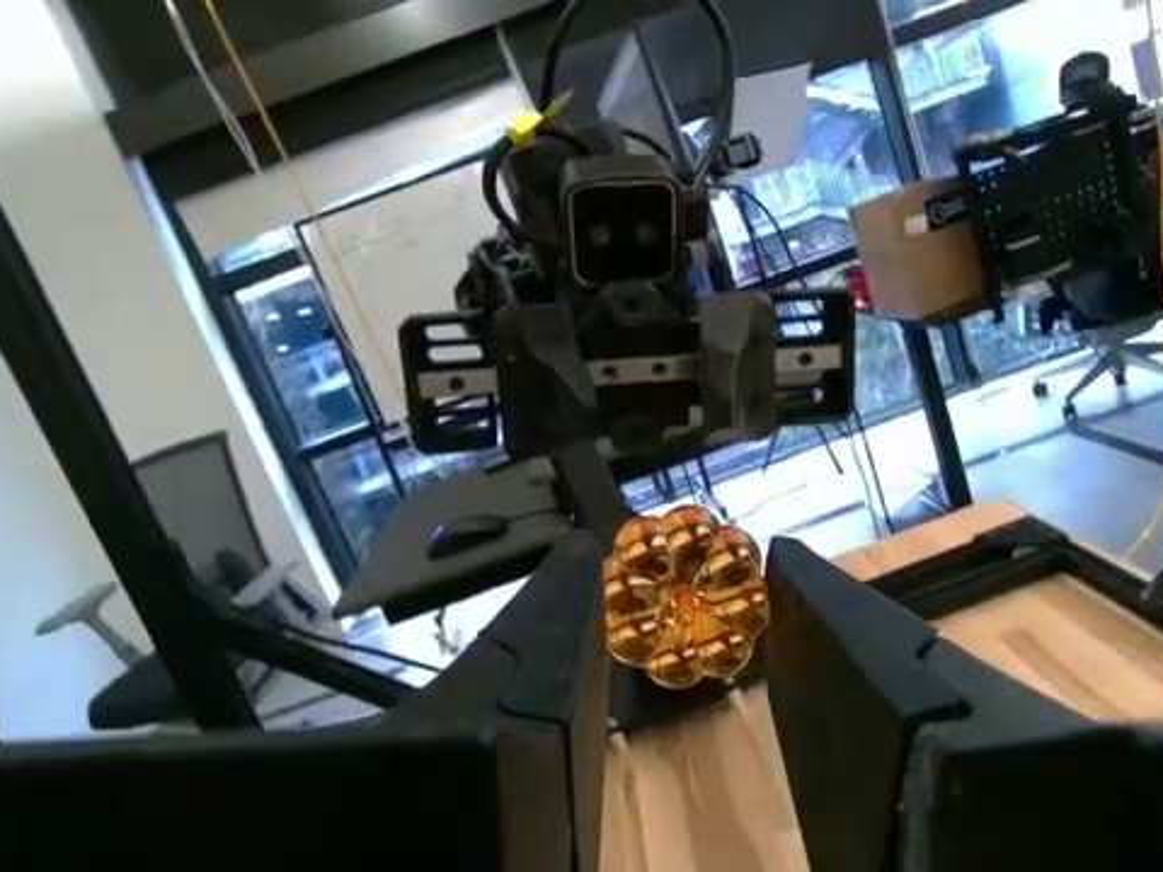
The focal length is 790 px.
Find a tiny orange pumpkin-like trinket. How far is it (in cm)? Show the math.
Location: (686, 594)
Edge pixels: (668, 514), (698, 681)
Size in the image = sqrt((698 - 668)^2 + (681 - 514)^2) = 170 px
Real size: about 2.0 cm
Distance from the camera = focal length * real size / size in the image = 790 * 2.0 / 170 = 9.3 cm
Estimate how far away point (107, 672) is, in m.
2.699
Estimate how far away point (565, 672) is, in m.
0.068
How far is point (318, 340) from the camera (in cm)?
354.9
